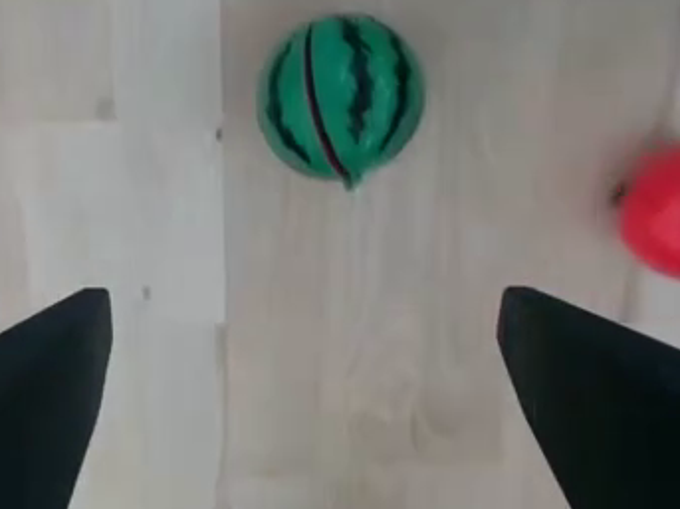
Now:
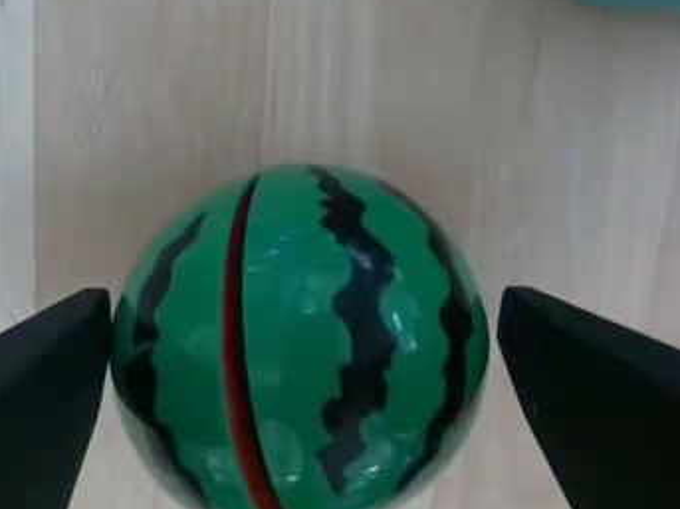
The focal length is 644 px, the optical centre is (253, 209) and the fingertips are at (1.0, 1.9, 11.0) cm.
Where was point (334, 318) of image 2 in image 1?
[348, 75]
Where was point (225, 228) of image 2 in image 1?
[302, 46]
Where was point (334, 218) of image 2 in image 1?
[347, 36]
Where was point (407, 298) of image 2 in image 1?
[378, 64]
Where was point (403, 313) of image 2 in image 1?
[377, 71]
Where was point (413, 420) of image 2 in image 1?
[385, 113]
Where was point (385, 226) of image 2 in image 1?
[369, 37]
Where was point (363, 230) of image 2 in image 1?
[361, 40]
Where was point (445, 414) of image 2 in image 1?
[399, 111]
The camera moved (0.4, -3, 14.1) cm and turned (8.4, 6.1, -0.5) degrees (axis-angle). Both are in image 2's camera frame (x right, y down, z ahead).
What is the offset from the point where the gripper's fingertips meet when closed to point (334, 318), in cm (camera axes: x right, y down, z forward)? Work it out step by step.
In image 1: (348, 75)
Lens distortion: small
Without the rotation = (348, 75) rotated by (-8.4, -6.1, 0.5) degrees = (278, 173)
Parallax in y = 173 − 318 = -145 px
Pixels from centre = 173 − 209 = -36 px
Depth = (focal length × move down − pixels from centre × move ahead) / parallax = (644 × (-3) − (-36) × 14.1) / (-145) = (-1932 − (-507.6)) / (-145) = -1424.4 / (-145) = 9.8 cm
Right of the camera = (x − centre x) × depth / focal length = (334 − 253) × 9.8 / 644 = 1.2 cm
Down from the camera = (y − centre y) × depth / focal length = (318 − 209) × 9.8 / 644 = 1.7 cm
Offset = (right, down, depth) − fingertips = (1.2, 1.7, 9.8) − (1.0, 1.9, 11.0) = (0.2, -0.2, -1.2) cm
If I closed now, would that point be between the fingertips? yes
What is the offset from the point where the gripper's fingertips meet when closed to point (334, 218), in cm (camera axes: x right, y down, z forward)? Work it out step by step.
In image 1: (347, 36)
Lens distortion: too large to triangulate
Depth ≈ 9.6 cm
Right of the camera = (x − centre x) × depth / focal length = (334 − 253) × 9.6 / 644 = 1.2 cm
Down from the camera = (y − centre y) × depth / focal length = (218 − 209) × 9.6 / 644 = 0.1 cm
Offset = (right, down, depth) − fingertips = (1.2, 0.1, 9.6) − (1.0, 1.9, 11.0) = (0.2, -1.8, -1.4) cm
If I closed now, would that point be between the fingertips? no
